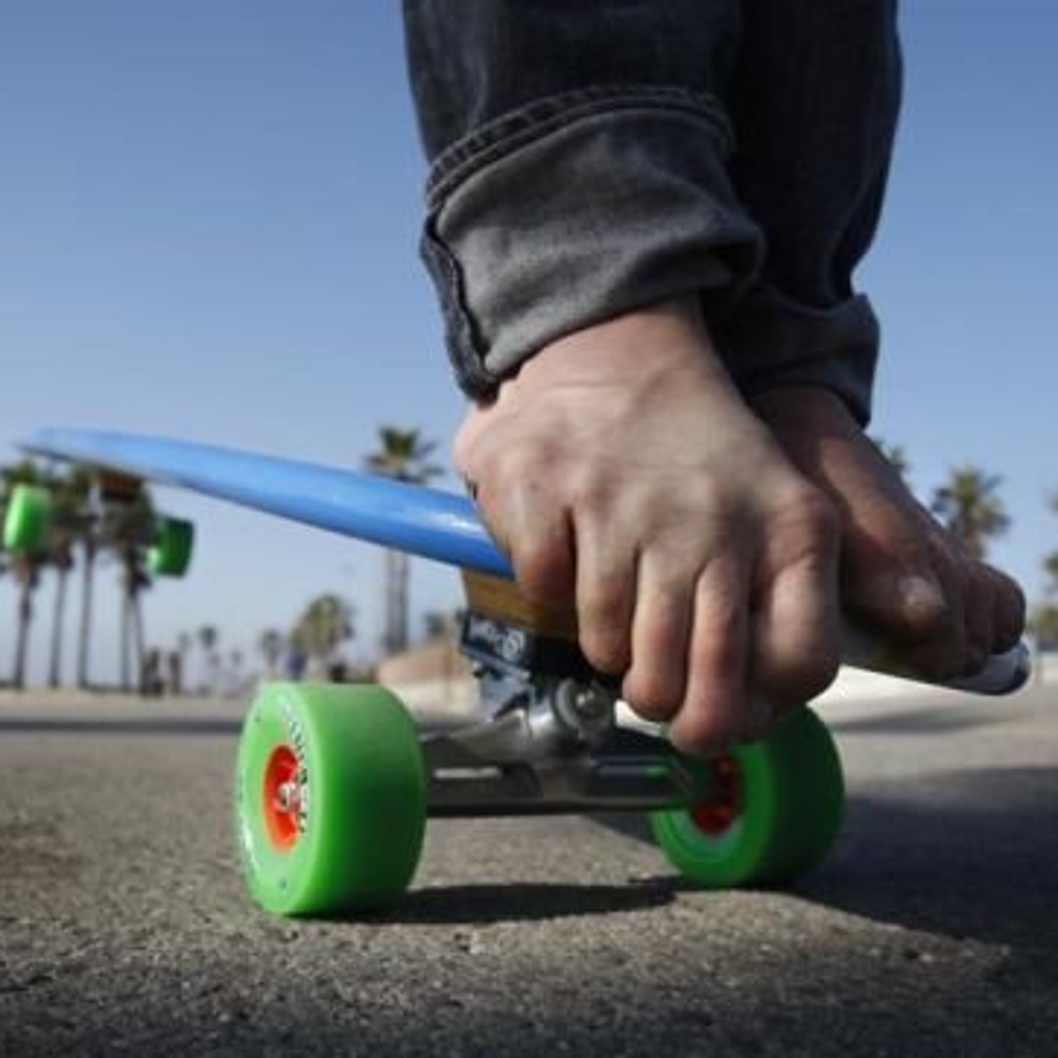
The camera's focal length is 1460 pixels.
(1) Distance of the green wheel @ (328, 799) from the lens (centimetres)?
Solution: Roughly 49 cm
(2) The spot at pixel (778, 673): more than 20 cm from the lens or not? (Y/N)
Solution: Y
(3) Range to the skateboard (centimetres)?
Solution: Roughly 58 cm
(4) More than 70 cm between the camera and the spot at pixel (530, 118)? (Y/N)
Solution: N
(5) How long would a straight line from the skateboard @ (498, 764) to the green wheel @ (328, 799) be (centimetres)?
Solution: Roughly 11 cm
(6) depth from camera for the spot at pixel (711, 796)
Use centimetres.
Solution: Roughly 59 cm
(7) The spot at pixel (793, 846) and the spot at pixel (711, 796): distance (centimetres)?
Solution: Roughly 4 cm
